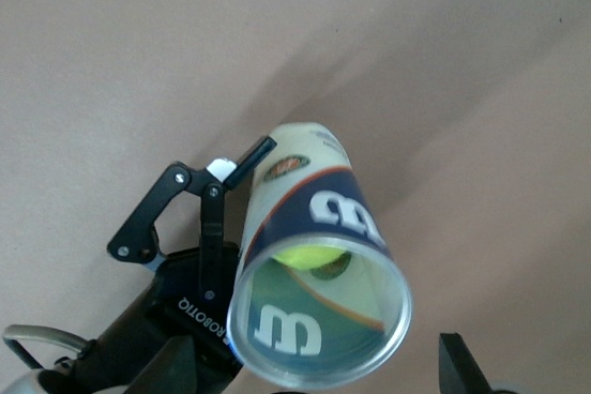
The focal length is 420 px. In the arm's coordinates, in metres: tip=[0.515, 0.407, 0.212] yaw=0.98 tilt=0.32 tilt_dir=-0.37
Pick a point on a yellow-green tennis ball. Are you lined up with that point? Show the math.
Yellow-green tennis ball: at (301, 258)
Where the gripper would land: (316, 283)
Error right in the picture ≈ -0.006 m
Error up in the picture ≈ 0.011 m
Picture right, in the arm's axes = (cos(yaw), sin(yaw)) = (cos(0.98), sin(0.98)) = (0.557, 0.830)
Picture up, in the arm's axes = (-sin(yaw), cos(yaw)) = (-0.830, 0.557)
Move = error right · picture right + error up · picture up = -0.006 · (0.557, 0.830) + 0.011 · (-0.830, 0.557) = (-0.012, 0.001) m
New position = tip + move = (0.515, 0.407) + (-0.012, 0.001) = (0.503, 0.408) m
Distance to move = √((-0.012)² + 0.001²) = 0.012 m
Lined up (within 0.02 m)? 0.012 < 0.02, so yes
